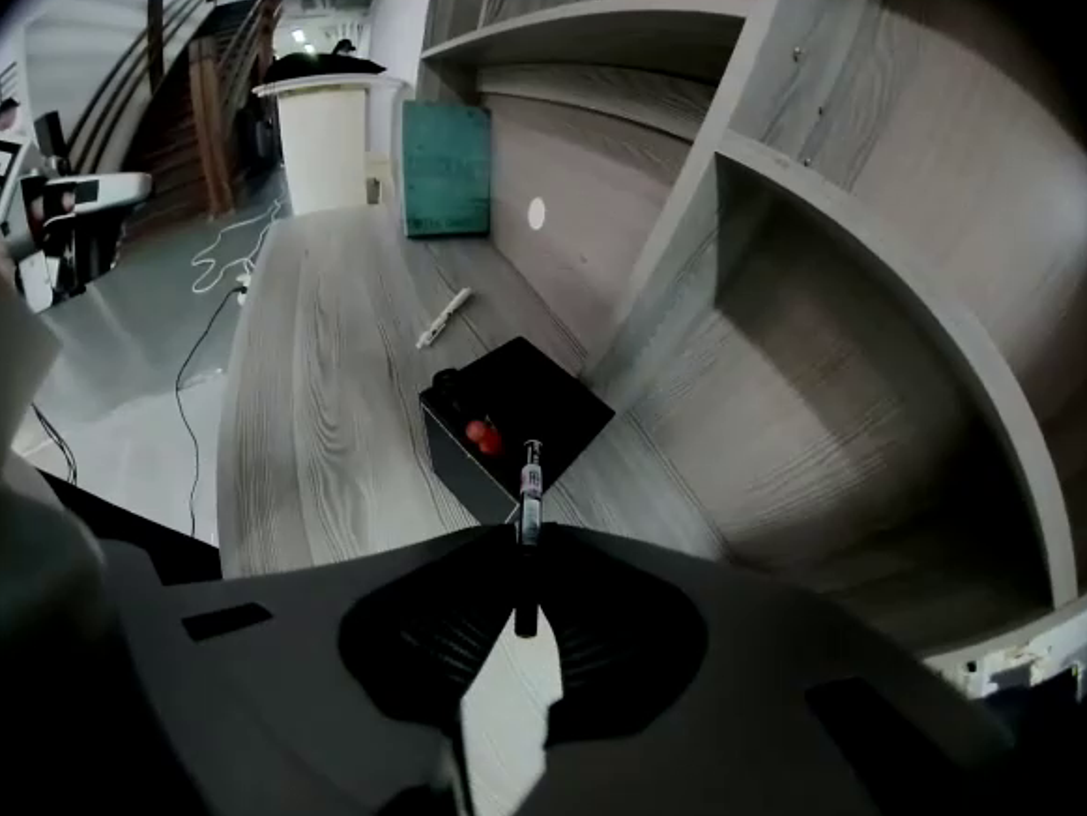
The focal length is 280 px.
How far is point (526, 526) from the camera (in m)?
0.11
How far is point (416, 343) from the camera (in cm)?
33.4
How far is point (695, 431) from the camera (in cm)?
27.3
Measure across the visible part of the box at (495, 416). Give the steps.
Actual size: about 8.2 cm
Edges: (451, 371), (556, 477)
Size in the image = sqrt((556 - 451)^2 + (477 - 371)^2) = 149 px
